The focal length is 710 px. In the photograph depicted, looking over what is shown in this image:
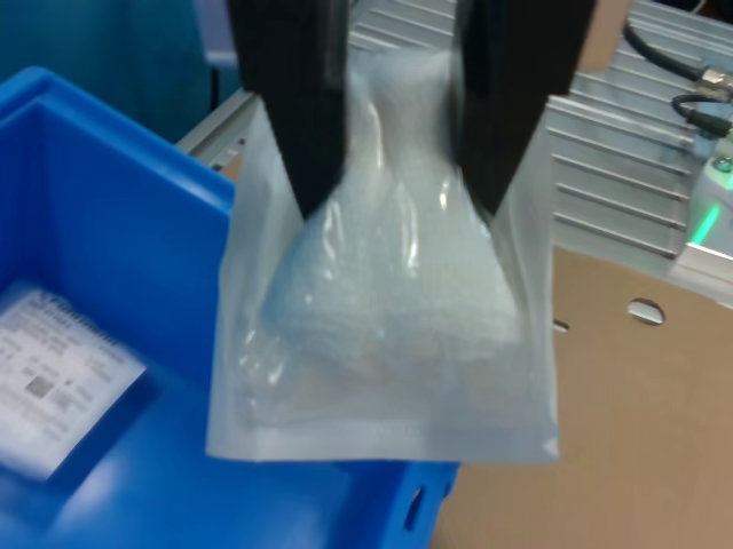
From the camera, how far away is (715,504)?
1.249 feet

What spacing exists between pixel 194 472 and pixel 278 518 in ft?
0.144

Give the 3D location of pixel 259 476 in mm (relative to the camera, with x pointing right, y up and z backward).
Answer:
(-52, -96, -334)

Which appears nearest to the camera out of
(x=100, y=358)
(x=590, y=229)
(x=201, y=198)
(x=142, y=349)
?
(x=201, y=198)

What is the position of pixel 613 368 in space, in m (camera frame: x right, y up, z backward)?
(0.151, -0.060, -0.440)

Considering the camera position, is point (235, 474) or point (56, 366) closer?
point (56, 366)

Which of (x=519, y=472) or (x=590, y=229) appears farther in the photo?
(x=590, y=229)

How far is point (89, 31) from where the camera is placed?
57.1 cm

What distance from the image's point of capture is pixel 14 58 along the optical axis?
52.4 centimetres

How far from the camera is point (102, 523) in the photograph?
0.299 metres

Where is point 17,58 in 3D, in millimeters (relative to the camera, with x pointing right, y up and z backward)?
(-259, 158, -526)

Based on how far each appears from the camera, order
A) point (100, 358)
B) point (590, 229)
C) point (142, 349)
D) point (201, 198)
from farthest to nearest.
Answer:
1. point (590, 229)
2. point (142, 349)
3. point (100, 358)
4. point (201, 198)

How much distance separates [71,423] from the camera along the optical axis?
0.289 metres

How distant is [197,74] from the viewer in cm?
71.1

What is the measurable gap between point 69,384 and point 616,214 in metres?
0.426

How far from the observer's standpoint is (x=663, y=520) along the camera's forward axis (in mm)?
369

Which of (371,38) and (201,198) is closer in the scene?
(201,198)

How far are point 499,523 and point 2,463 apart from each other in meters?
0.229

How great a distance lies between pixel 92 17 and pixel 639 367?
0.484 meters

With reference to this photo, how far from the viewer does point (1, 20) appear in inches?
19.73

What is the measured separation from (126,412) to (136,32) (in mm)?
404

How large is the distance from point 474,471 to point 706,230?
295mm

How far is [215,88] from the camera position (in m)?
0.648
